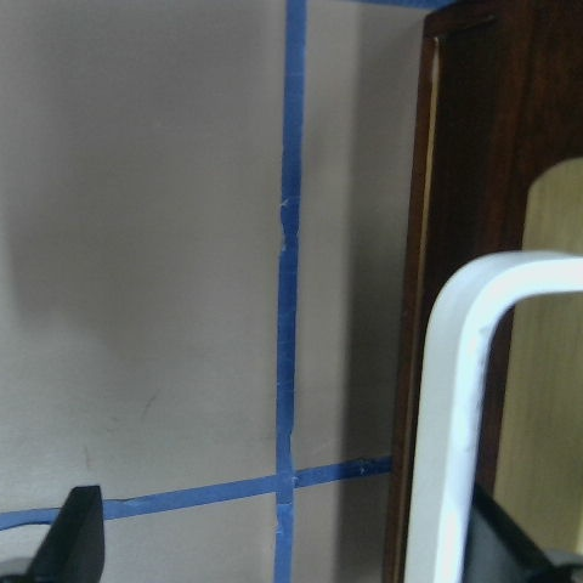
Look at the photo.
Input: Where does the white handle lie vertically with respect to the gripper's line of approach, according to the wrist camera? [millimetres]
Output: 61 mm up
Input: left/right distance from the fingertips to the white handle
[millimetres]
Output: 56 mm right
